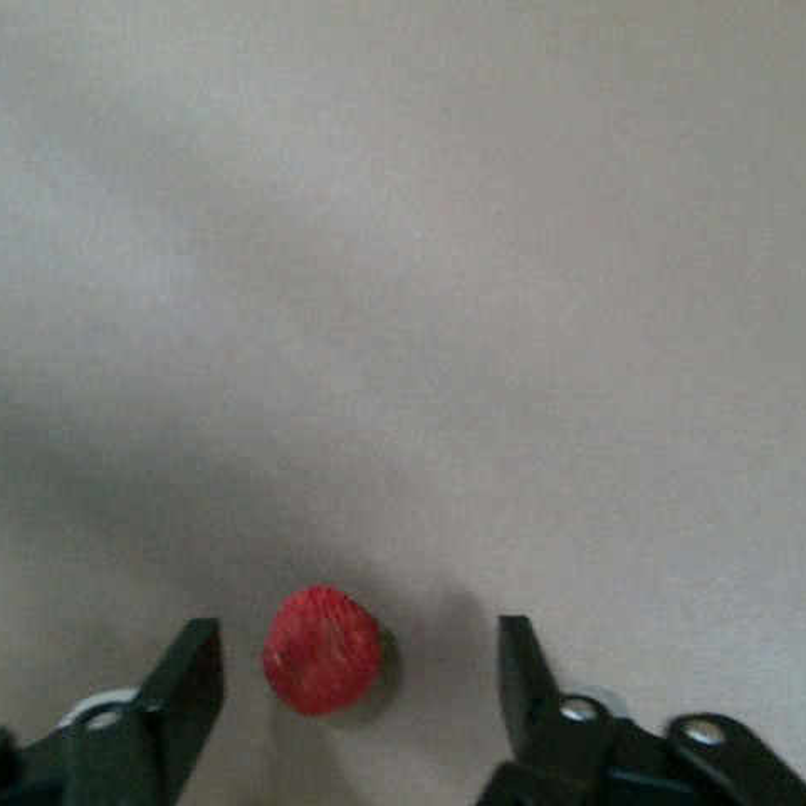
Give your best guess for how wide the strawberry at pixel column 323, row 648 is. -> 32 mm.
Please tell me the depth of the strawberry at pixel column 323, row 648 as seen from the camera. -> 166 mm.
